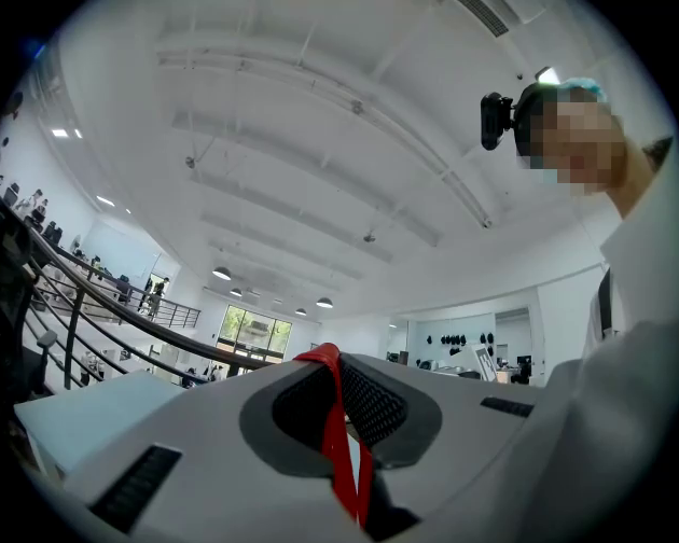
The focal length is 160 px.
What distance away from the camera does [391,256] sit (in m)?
4.797

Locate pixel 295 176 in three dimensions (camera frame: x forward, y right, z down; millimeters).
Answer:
(2838, -844, -1846)

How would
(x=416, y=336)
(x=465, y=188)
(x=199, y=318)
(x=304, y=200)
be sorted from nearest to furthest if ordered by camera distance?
1. (x=465, y=188)
2. (x=304, y=200)
3. (x=416, y=336)
4. (x=199, y=318)

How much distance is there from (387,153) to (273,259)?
505.1 cm

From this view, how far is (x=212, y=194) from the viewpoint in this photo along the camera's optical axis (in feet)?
11.231

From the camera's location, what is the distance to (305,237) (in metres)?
4.665

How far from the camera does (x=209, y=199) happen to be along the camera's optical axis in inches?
141.89

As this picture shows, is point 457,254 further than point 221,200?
No

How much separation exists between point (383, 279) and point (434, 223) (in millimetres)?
2540

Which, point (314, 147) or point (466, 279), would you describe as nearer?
point (314, 147)

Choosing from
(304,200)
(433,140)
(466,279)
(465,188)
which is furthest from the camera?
(304,200)

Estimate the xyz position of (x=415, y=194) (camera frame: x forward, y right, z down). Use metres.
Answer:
(2.559, 1.332, -1.364)

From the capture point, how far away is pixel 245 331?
7.499 metres

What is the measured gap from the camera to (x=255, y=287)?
7.481 metres

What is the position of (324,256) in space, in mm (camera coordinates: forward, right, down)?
(5473, -494, -494)

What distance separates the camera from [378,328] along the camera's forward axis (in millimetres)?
4984

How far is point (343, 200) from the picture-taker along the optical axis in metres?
3.223

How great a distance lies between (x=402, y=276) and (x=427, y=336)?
2.474m

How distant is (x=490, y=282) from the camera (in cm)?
235.7

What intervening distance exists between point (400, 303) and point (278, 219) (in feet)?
13.055

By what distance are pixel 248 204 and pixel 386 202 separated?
10.854 feet

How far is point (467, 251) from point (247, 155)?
485.4 centimetres

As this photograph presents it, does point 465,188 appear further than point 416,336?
No
